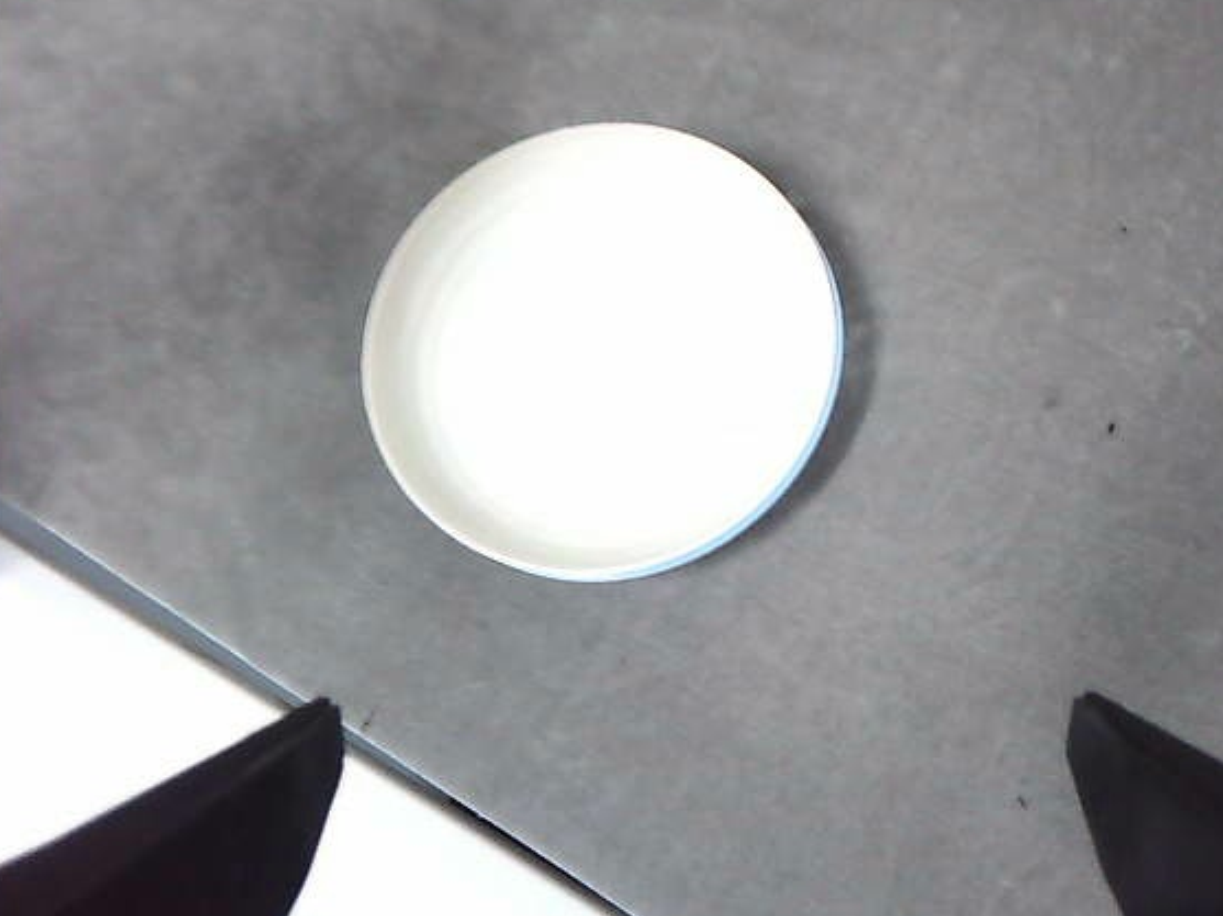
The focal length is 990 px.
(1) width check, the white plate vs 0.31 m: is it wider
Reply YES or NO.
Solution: NO
